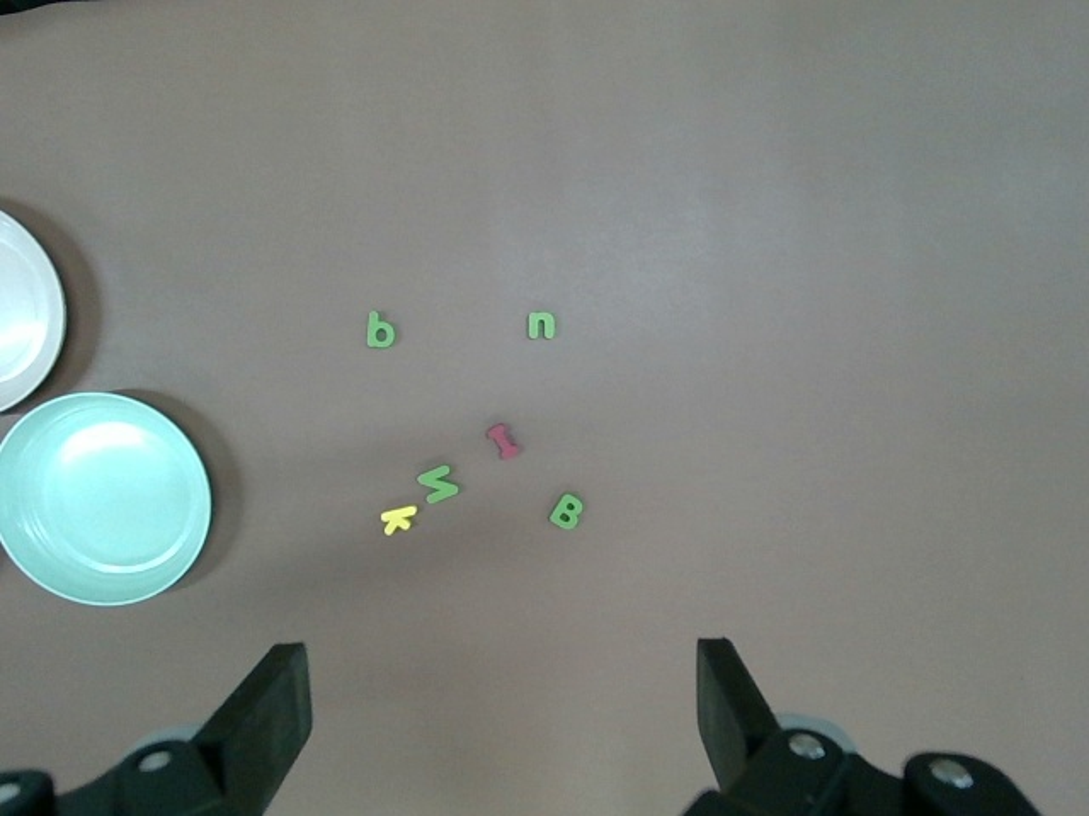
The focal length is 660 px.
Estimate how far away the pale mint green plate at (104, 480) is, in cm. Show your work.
True span: about 20.1 cm
Edge pixels: (105, 393), (105, 604)
Apparent span = 604 - 393 = 211 px
Depth = focal length * true span / apparent span = 660 * 20.1 / 211 = 62.9 cm
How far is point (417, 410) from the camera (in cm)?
61.8
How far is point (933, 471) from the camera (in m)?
0.634
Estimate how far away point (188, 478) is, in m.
0.613
